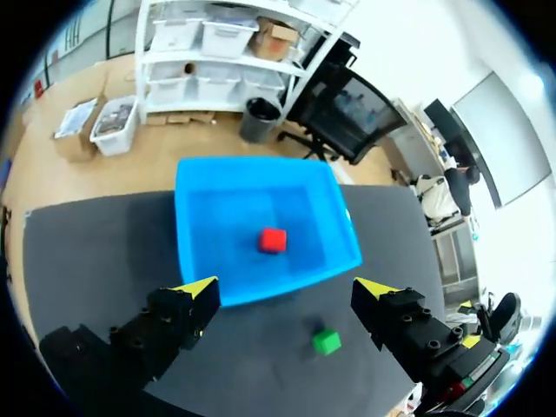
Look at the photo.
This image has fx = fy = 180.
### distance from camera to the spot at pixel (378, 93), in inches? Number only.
25.5

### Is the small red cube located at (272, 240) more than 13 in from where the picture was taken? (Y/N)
N.

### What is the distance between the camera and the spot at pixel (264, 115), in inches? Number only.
46.9

